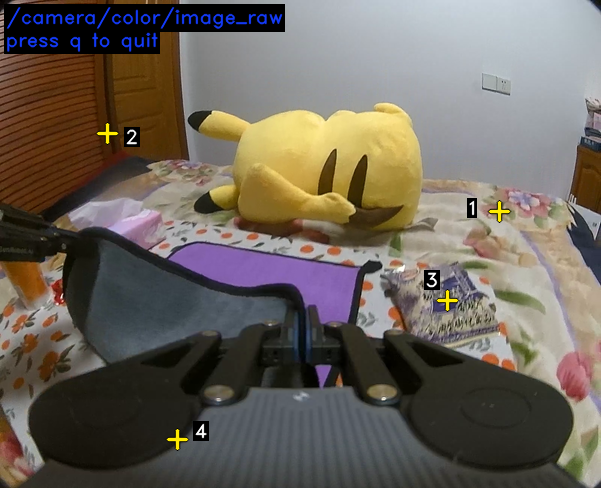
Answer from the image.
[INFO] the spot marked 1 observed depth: 23 in
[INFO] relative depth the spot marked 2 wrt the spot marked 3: 19 in
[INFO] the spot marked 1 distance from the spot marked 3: 19 in
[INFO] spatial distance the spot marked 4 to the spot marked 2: 42 in
